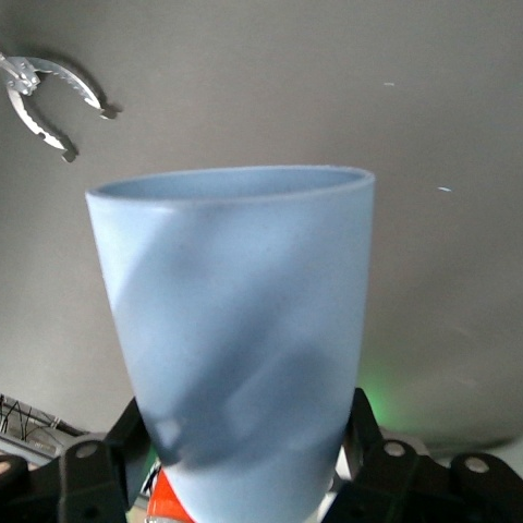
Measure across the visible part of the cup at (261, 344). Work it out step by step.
True size ~ 6.3 cm
Edges: (120, 344), (360, 344)
Size in pixels = 360 - 120 = 240 px
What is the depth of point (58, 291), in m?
0.830
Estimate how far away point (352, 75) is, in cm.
45.4
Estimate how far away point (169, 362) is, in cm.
10.2
